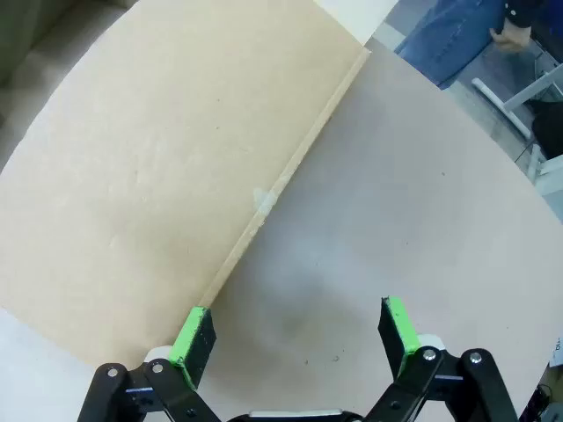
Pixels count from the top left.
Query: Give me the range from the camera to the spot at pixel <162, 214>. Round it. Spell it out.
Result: Fourteen centimetres.
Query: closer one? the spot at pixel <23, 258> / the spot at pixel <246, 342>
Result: The spot at pixel <23, 258>.
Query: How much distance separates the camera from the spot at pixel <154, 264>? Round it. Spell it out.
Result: Thirteen centimetres.
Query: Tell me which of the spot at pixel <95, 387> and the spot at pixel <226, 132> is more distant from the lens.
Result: The spot at pixel <226, 132>.
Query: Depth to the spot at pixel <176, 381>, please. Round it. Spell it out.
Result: Nine centimetres.
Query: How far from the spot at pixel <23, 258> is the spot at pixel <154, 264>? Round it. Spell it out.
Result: Six centimetres.
